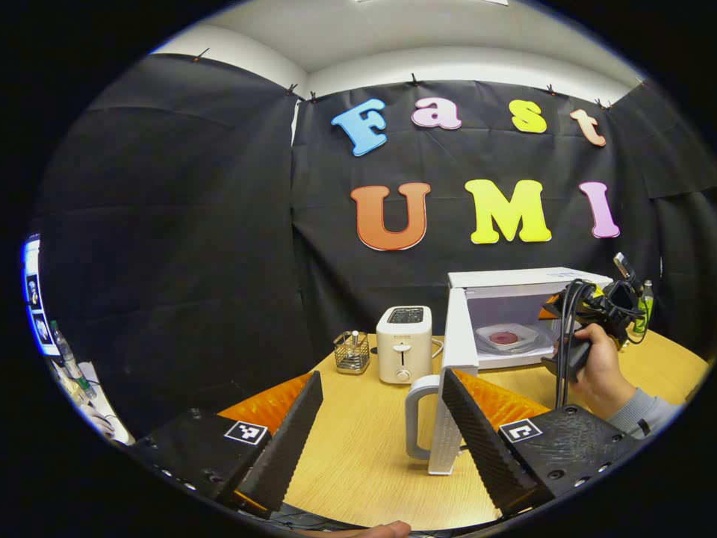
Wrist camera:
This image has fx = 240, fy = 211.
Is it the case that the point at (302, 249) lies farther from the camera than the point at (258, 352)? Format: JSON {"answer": true}
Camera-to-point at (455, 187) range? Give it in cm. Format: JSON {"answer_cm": 82.0}
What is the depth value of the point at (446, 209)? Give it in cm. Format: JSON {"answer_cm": 83.6}
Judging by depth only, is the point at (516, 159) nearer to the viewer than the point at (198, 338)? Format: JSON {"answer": false}
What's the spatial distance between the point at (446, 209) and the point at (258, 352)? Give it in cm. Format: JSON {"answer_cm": 92.8}
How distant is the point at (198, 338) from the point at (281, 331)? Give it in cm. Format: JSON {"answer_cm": 33.3}
